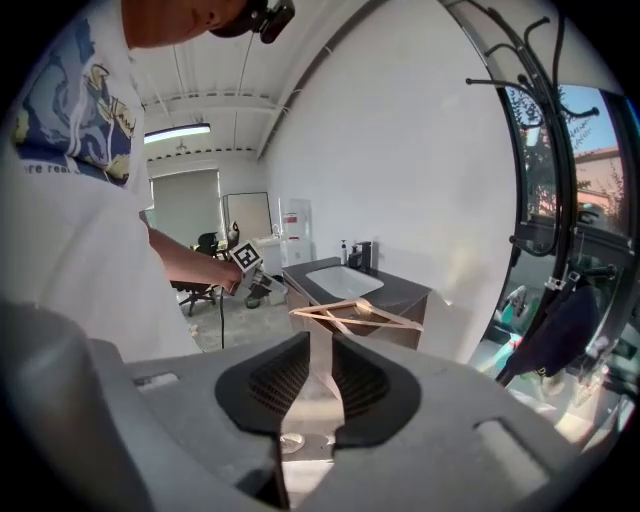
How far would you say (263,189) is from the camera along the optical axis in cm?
334.3

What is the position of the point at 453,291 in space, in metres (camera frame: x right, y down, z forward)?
(0.577, 0.144, 0.527)

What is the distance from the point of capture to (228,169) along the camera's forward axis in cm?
297.8

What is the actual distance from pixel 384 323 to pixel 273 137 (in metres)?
3.22

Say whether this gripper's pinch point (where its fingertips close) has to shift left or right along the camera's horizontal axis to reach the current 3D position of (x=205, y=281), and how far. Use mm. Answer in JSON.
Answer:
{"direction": "left", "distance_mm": 298}

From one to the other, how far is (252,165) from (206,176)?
3.810ft

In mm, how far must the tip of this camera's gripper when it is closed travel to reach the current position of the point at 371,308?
472

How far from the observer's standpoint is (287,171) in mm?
1913

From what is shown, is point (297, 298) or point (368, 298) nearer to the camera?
point (368, 298)

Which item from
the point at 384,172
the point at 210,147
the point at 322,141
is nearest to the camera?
the point at 384,172

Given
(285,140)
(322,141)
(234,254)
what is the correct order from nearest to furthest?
(234,254)
(322,141)
(285,140)

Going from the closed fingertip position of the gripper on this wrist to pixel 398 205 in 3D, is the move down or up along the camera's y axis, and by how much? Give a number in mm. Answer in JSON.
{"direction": "up", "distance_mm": 325}

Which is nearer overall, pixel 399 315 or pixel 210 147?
pixel 399 315

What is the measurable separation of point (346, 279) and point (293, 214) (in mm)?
1052

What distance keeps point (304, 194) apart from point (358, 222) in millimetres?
890

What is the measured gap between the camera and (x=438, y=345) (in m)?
0.60

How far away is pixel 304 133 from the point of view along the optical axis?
1344 millimetres

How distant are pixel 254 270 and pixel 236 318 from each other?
1695mm

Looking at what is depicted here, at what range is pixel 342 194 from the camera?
3.460 ft

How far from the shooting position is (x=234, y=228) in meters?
2.48

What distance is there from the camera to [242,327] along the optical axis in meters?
1.50

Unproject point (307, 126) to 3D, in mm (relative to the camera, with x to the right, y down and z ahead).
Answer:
(-141, -1368, 1267)

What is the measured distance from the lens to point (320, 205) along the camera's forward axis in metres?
1.34

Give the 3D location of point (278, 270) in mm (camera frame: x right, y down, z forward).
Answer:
(-679, 191, 2351)

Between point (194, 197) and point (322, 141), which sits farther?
point (194, 197)

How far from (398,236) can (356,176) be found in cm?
48.3

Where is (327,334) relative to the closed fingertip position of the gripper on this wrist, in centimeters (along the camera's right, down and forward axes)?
(3.3, 25.9, 47.4)
